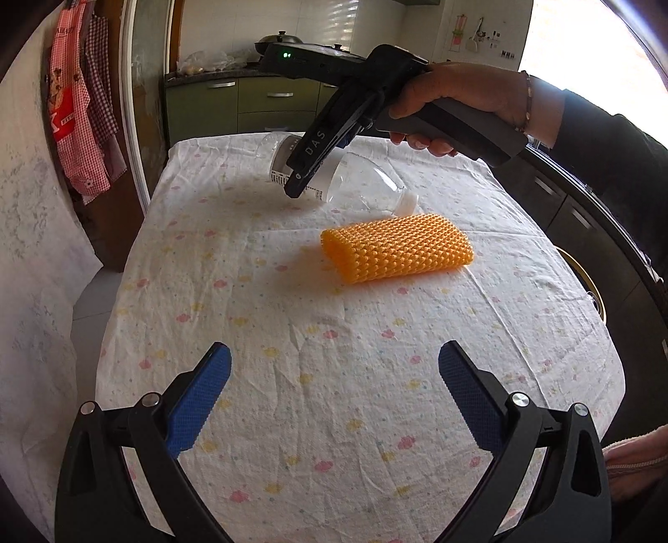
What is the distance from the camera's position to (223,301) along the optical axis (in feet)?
0.56

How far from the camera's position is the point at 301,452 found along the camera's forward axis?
0.11 metres

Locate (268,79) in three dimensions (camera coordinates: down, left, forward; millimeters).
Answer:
(-1047, 336, 1045)

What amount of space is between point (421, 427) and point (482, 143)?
20.5 cm

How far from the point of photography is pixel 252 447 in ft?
0.36

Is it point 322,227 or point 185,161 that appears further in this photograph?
point 185,161

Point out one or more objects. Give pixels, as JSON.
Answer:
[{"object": "bin", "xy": [585, 284]}, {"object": "orange mesh sleeve", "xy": [397, 253]}]

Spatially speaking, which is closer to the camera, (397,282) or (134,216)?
(397,282)

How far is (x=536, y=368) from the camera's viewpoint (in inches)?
6.48

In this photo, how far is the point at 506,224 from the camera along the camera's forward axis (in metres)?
0.33

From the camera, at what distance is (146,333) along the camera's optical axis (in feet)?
0.46

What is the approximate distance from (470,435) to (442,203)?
292 millimetres

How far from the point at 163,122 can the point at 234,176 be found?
4.119 feet

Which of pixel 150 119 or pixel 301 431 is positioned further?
pixel 150 119

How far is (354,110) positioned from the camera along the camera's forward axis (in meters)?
0.15

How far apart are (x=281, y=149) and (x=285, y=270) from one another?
0.447 feet

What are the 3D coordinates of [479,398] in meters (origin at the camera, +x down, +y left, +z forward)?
(0.042, -0.051, 0.070)

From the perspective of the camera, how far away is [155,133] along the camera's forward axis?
2.831 ft
